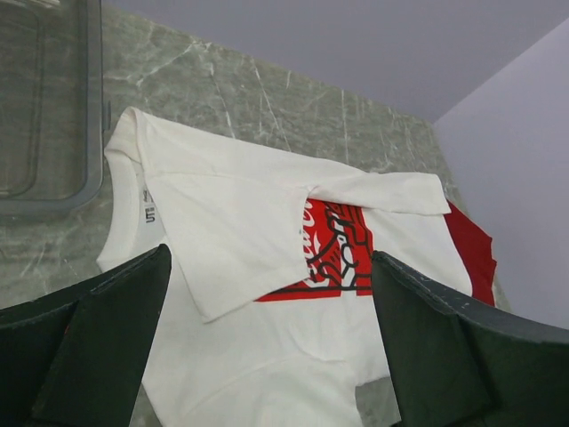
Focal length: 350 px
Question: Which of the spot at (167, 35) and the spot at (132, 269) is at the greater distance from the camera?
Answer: the spot at (167, 35)

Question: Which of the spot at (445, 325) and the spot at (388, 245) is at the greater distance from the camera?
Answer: the spot at (388, 245)

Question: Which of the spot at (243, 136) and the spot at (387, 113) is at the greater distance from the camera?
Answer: the spot at (387, 113)

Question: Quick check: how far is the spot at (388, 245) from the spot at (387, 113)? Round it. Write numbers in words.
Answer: forty centimetres

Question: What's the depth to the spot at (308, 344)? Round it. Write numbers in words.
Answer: forty-six centimetres

